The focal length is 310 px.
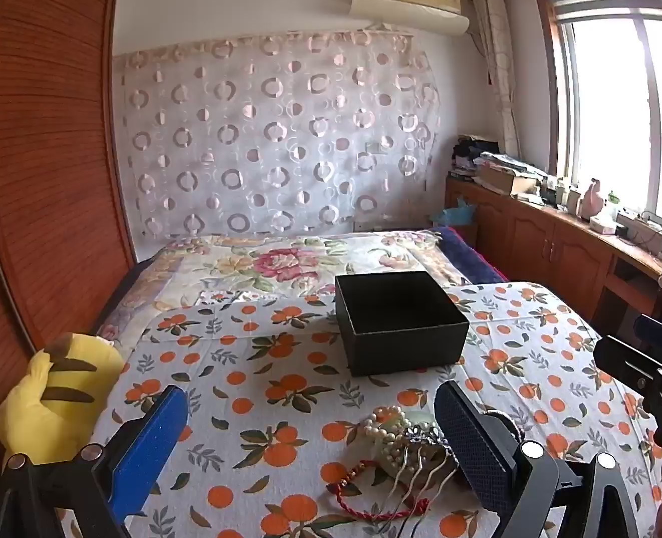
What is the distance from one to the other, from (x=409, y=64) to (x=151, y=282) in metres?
2.18

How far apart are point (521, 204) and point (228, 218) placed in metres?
1.93

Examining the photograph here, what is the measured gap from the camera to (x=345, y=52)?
1784 mm

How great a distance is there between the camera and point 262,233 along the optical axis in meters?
2.21

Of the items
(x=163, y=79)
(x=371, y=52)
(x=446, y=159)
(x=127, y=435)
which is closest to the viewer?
(x=127, y=435)

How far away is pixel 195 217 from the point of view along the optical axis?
2068mm

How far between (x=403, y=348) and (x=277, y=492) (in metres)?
0.18

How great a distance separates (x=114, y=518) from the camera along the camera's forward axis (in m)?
0.04

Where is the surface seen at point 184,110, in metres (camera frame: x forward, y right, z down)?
(1.751, -0.975, -1.124)

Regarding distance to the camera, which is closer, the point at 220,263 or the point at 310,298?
the point at 310,298

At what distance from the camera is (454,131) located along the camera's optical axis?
2119mm

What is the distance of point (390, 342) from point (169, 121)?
7.134 feet

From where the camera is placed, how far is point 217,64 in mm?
1671

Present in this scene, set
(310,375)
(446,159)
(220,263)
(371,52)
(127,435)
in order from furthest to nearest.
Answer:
1. (446,159)
2. (371,52)
3. (220,263)
4. (310,375)
5. (127,435)

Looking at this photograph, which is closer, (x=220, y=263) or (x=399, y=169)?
(x=220, y=263)

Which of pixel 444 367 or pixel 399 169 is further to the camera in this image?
pixel 399 169

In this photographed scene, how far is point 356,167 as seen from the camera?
2.14 meters

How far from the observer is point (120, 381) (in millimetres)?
284

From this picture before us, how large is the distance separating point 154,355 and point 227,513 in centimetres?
23.4

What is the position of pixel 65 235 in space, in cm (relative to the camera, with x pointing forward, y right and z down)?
(70.2, -82.9, -13.2)

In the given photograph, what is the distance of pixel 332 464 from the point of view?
0.21 metres

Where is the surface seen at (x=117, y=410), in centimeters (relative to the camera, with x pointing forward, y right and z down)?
(24.5, -22.9, 14.6)

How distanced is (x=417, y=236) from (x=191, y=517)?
1.53m
